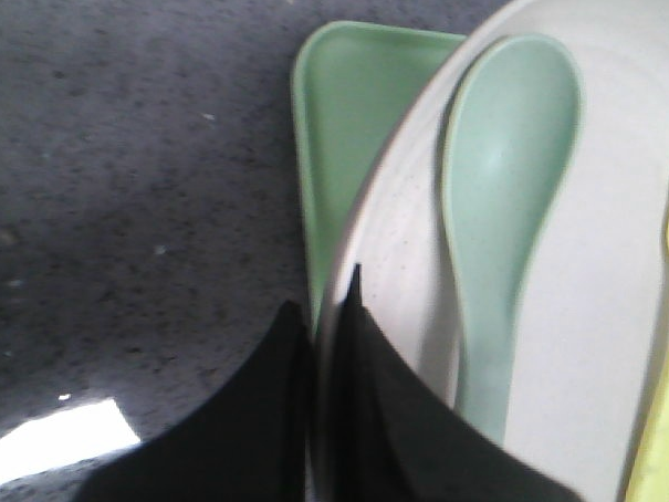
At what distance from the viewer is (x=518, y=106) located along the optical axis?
0.531 ft

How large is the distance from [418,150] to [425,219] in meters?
0.020

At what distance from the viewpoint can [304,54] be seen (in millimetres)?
248

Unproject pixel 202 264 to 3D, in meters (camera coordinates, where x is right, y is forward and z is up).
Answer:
(-0.056, 0.232, -0.006)

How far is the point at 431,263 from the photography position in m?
0.160

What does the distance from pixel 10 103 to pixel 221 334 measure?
0.120 meters

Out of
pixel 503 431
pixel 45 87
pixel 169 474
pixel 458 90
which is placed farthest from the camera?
pixel 45 87

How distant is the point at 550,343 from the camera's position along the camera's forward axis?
189 millimetres

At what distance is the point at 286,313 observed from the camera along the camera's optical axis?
0.117 metres

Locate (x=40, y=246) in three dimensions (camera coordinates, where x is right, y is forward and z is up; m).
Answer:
(-0.108, 0.200, 0.002)

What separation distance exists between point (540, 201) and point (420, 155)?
5.0 centimetres

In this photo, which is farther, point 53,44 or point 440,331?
point 53,44

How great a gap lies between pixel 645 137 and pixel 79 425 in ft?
0.758

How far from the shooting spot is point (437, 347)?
164 mm

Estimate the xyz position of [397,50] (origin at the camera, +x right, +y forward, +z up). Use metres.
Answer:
(0.034, 0.285, 0.107)

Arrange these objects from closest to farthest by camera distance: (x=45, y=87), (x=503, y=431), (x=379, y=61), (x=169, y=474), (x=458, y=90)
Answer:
(x=169, y=474)
(x=458, y=90)
(x=503, y=431)
(x=45, y=87)
(x=379, y=61)

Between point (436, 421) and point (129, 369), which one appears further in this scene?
point (129, 369)

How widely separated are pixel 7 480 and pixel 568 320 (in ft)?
0.663

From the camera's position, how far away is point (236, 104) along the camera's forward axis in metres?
0.244

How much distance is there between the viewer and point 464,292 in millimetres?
167

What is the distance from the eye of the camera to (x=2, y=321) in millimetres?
194

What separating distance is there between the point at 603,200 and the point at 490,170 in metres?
0.056

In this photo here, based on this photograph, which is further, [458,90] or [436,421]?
[458,90]
